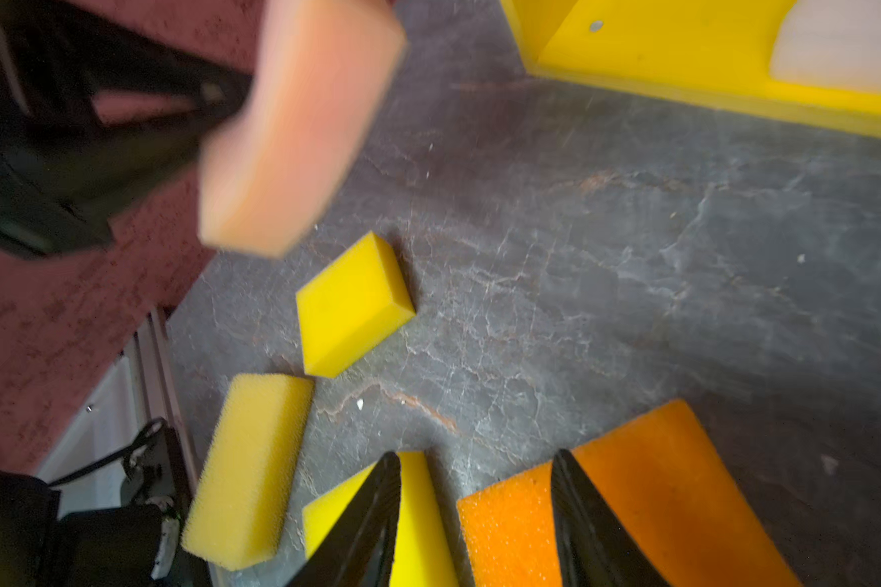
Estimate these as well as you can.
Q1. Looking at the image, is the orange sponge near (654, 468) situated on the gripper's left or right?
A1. Right

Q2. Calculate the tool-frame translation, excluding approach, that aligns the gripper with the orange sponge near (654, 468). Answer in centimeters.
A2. Right by 7.6cm, down by 3.7cm

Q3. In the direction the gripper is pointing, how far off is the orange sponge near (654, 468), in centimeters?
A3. 2.6cm

